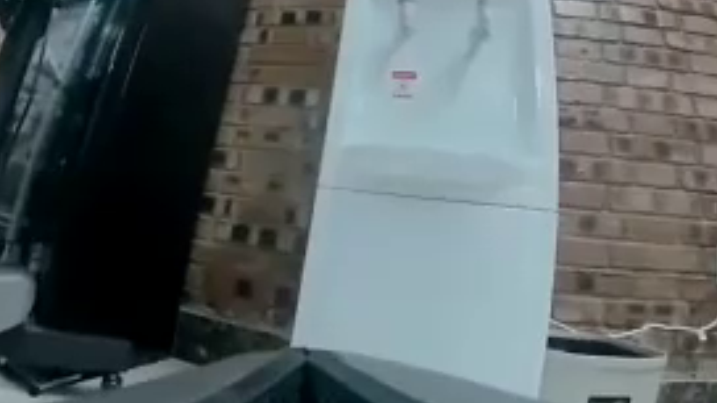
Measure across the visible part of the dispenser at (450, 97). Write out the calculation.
Physical span ~ 29.0 cm
Edge pixels: (333, 79), (557, 114)
Apparent span = sqrt((557 - 333)**2 + (114 - 79)**2) = 227 px
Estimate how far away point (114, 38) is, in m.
0.630
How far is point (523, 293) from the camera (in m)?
0.402
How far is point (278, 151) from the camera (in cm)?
95.1
